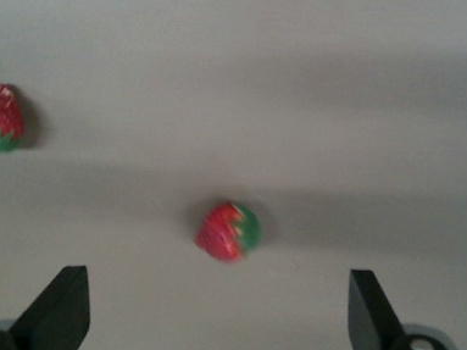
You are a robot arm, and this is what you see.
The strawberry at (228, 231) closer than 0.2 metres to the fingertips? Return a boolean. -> true
